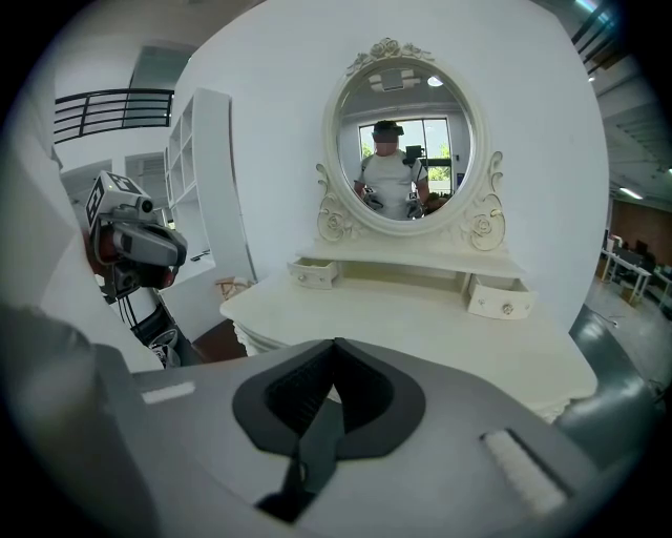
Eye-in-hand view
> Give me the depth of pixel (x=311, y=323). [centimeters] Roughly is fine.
36 cm
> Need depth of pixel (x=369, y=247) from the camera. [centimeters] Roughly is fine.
57 cm
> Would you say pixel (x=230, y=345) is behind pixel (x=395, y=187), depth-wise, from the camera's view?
yes
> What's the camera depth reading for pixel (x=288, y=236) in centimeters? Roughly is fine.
81 cm
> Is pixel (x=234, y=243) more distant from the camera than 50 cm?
yes
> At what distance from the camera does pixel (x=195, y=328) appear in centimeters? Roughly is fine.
73 cm
